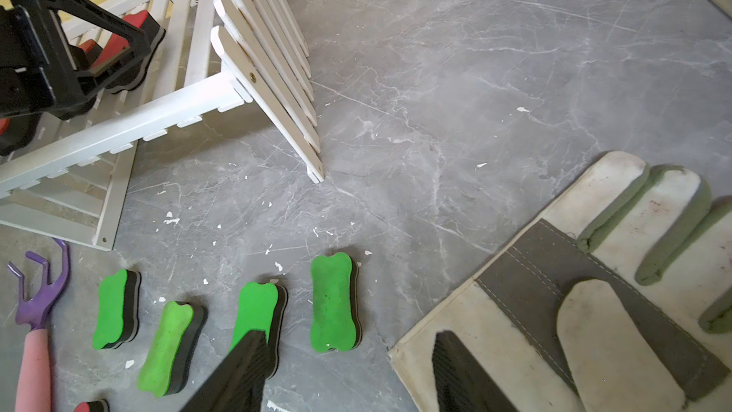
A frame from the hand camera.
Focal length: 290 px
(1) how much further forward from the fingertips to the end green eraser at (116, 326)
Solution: about 13.6cm
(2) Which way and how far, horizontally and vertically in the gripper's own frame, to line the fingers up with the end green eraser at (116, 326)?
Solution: left: 23.2cm, down: 16.5cm
